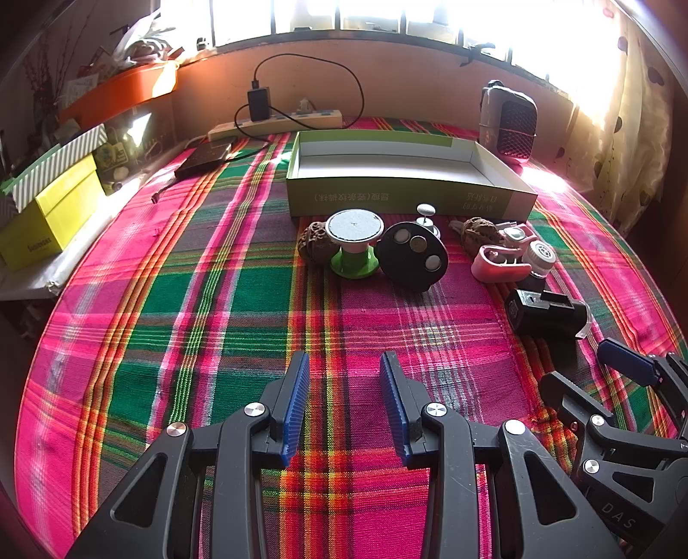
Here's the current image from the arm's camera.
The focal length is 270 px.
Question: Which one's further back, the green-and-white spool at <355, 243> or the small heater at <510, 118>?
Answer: small heater

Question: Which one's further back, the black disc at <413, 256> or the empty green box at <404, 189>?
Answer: empty green box

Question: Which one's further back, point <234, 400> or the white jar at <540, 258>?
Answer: white jar at <540, 258>

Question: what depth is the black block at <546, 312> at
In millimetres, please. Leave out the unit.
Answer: 124

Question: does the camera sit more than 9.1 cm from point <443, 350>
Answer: Yes.

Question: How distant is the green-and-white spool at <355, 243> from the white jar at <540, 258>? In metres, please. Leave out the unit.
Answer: 0.143

